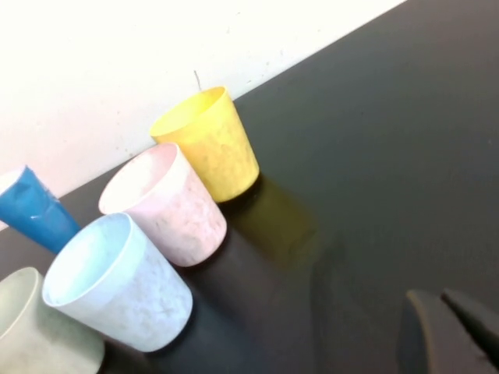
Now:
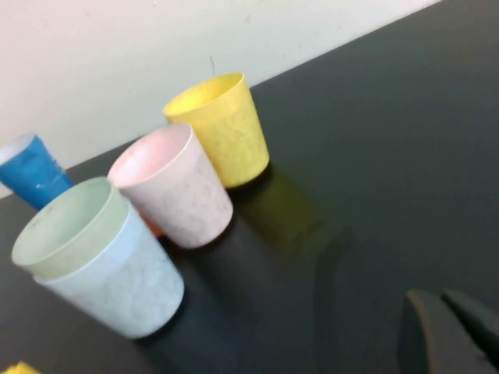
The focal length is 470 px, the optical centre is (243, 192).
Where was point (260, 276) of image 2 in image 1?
[258, 290]
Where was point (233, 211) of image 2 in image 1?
[227, 226]
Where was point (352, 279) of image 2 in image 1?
[348, 286]
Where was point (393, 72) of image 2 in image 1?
[375, 72]
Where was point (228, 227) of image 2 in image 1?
[223, 242]
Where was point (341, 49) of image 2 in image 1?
[322, 52]
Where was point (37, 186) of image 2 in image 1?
[32, 217]
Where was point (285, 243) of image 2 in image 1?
[281, 254]
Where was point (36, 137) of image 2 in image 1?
[26, 168]
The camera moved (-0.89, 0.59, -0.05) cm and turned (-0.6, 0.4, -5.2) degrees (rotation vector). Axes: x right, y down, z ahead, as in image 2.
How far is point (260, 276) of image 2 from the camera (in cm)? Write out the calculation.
In image 1: (258, 290)
Lens distortion: small
Without the rotation = (258, 290) rotated by (0.6, -0.4, 5.2) degrees = (246, 286)
Shift in x = 246 - 260 = -14 px
Pixels from centre = 246 - 243 = 3 px
Depth = (focal length × move right - pixels from centre × move ahead) / shift = (470 × (-0.89) - 3 × (-0.05)) / (-14) = (-418.3 - (-0.15)) / (-14) = -418.15 / (-14) = 29.9 cm
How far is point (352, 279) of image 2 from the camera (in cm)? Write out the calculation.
In image 1: (348, 286)
Lens distortion: small
Without the rotation = (348, 286) rotated by (0.6, -0.4, 5.2) degrees = (336, 290)
Shift in x = 336 - 352 = -16 px
Pixels from centre = 336 - 243 = 93 px
Depth = (focal length × move right - pixels from centre × move ahead) / shift = (470 × (-0.89) - 93 × (-0.05)) / (-16) = (-418.3 - (-4.65)) / (-16) = -413.65 / (-16) = 25.9 cm
